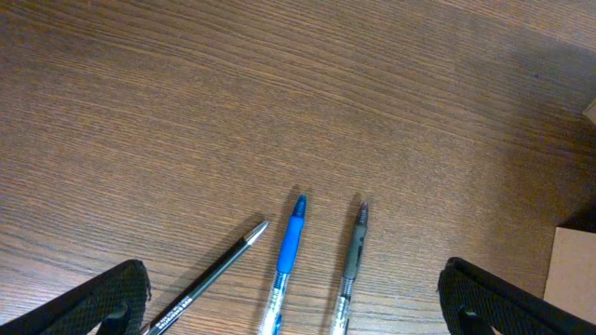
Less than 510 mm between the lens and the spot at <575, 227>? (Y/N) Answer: Y
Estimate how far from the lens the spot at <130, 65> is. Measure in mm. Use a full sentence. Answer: The camera sees the spot at <130, 65> at a depth of 213 mm.
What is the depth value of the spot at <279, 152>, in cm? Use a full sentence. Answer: Seen from the camera, the spot at <279, 152> lies at a depth of 22.6 cm.
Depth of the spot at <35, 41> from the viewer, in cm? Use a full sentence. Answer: From the lens, the spot at <35, 41> is about 20.5 cm away.
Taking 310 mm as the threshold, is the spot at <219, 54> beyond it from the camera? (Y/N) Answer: N
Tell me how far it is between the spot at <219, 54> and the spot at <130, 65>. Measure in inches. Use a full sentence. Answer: From the spot at <219, 54> to the spot at <130, 65> it is 2.5 in.
